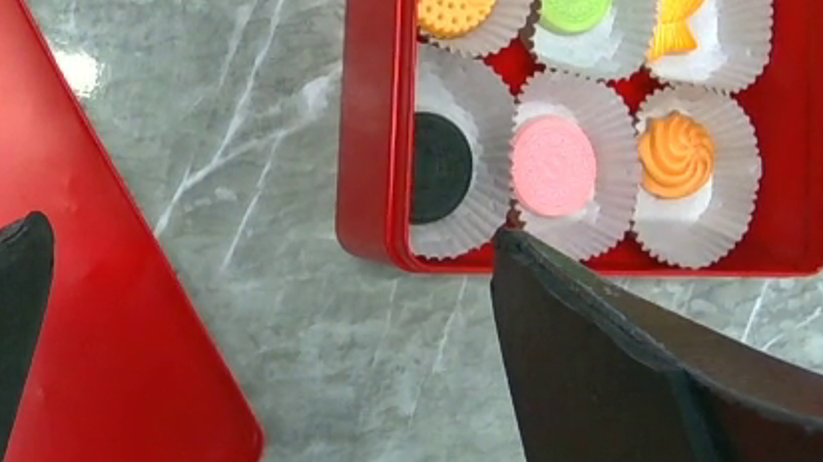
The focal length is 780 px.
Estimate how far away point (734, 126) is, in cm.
36.2
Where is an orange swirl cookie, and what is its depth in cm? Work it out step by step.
Position in the image: (676, 148)
Edge pixels: (677, 112), (677, 198)
Apparent span = 198 − 112 = 86 px
Real span ≈ 4.0 cm
Depth = focal length × real span / apparent span = 780 × 4.0 / 86 = 36.3 cm
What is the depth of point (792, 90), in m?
0.346
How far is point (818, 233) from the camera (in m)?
0.329
